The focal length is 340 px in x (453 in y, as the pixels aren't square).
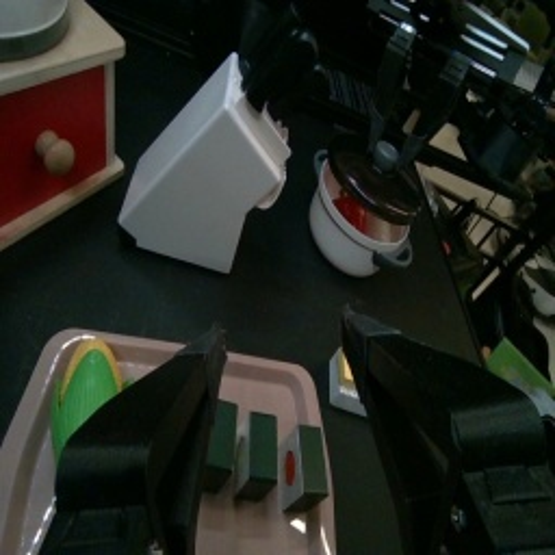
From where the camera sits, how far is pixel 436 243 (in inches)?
20.49

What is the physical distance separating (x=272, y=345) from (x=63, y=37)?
26.7 centimetres

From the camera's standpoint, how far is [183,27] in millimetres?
558

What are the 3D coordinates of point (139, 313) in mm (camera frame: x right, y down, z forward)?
(-124, 22, 302)

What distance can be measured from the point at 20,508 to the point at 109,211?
0.205 meters

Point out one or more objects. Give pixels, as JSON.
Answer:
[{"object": "white knife block", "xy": [207, 163]}]

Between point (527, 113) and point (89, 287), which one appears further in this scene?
point (527, 113)

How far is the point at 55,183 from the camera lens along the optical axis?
0.309m

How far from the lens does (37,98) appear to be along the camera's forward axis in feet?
0.867

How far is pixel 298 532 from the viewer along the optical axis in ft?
0.841

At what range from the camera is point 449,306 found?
0.458m

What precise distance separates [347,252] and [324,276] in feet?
0.116

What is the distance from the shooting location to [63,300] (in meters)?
0.283

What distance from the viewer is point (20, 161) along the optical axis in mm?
274

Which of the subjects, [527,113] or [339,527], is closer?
[339,527]

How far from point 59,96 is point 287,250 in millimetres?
244

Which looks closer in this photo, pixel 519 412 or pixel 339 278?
pixel 519 412

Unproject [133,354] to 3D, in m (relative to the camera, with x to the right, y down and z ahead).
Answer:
(-0.117, 0.045, 0.274)
